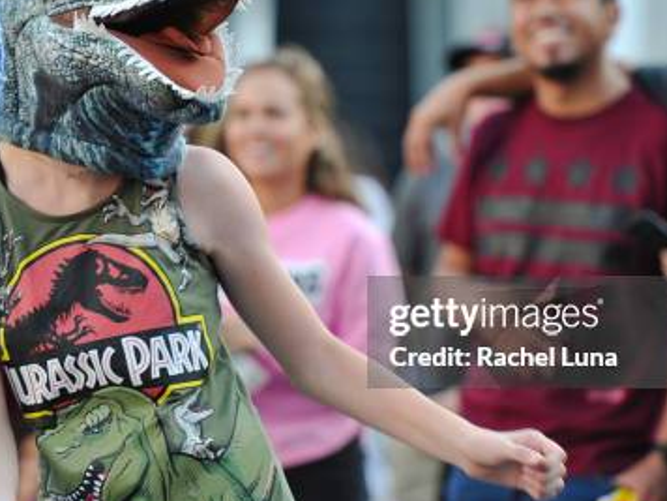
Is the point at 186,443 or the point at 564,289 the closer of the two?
the point at 186,443

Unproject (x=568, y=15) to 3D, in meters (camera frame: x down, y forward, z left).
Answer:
(-0.62, 9.95, -0.62)

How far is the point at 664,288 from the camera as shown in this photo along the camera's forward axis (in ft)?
27.1

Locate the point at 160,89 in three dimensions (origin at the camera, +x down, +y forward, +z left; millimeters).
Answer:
(-271, 6299, 292)

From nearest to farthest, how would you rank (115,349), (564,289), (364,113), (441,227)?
(115,349), (564,289), (441,227), (364,113)

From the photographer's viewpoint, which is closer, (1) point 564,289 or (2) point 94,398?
(2) point 94,398

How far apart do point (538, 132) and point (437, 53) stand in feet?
60.8

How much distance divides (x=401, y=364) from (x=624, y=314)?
689mm

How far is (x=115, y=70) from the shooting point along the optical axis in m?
6.36

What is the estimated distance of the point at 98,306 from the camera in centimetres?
646

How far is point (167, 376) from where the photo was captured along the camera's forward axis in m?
6.48

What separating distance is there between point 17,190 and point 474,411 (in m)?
3.46

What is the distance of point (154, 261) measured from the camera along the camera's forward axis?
6.53 metres

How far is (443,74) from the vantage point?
2847cm

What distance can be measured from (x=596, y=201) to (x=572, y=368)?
2009mm

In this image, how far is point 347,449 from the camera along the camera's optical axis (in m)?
10.4

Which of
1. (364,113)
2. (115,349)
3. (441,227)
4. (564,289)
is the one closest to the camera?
(115,349)

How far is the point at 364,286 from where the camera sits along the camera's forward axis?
34.2ft

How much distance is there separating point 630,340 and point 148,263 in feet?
5.44

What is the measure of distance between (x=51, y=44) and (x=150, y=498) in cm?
80

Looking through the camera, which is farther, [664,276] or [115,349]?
[664,276]

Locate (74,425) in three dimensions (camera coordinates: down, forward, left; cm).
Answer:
(30, 652, 45)

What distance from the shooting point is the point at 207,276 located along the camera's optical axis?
264 inches
